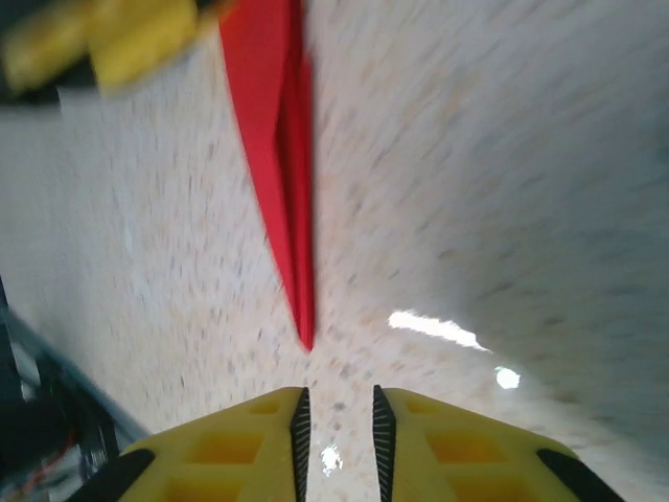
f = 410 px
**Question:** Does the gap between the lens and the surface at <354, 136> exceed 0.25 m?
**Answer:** No.

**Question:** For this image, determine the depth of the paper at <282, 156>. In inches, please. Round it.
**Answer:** Around 5 in.

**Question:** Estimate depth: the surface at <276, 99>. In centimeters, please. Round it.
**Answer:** Around 13 cm.

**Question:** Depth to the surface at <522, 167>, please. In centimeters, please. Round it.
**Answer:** Around 9 cm.

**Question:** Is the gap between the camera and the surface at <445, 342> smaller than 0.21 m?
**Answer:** Yes.

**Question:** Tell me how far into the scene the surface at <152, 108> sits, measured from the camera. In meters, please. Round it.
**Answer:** Around 0.19 m.

